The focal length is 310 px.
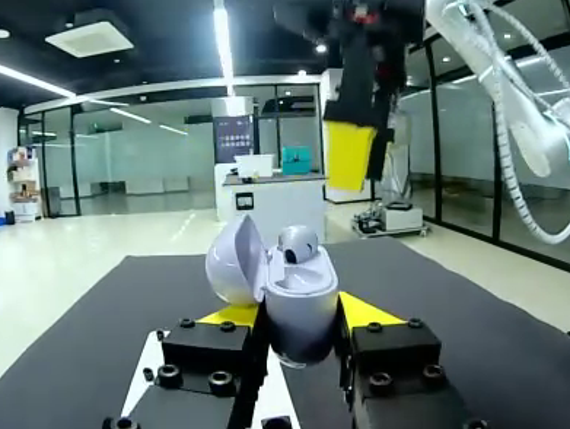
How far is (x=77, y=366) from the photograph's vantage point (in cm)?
27.7

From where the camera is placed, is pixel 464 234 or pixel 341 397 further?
pixel 464 234

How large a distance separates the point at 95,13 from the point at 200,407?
137.91 inches

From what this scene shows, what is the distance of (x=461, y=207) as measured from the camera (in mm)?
3049

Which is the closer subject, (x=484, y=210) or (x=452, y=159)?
(x=484, y=210)

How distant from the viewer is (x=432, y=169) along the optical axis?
345.7 cm

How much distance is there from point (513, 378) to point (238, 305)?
28.9 cm

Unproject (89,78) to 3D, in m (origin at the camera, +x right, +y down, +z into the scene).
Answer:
(-3.200, -2.048, 3.844)

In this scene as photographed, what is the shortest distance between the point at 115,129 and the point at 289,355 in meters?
5.500

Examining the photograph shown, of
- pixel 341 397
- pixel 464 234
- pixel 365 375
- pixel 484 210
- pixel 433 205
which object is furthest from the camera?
pixel 433 205

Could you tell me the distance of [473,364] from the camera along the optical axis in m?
0.252

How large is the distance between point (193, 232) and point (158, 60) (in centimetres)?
249.5

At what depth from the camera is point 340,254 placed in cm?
68.8

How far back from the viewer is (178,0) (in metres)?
2.404

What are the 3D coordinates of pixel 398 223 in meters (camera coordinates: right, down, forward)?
(1.134, 0.111, 2.941)

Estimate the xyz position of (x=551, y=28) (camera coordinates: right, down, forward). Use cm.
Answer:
(216.5, -145.6, 142.5)

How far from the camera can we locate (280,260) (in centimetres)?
11.4

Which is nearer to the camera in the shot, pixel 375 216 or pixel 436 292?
pixel 436 292

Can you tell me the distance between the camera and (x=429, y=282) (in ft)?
1.578

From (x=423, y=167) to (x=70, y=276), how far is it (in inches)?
159.64

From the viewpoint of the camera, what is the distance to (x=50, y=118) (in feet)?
14.109

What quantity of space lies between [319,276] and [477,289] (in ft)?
1.455

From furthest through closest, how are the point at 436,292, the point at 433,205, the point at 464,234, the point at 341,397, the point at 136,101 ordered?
the point at 136,101, the point at 433,205, the point at 464,234, the point at 436,292, the point at 341,397
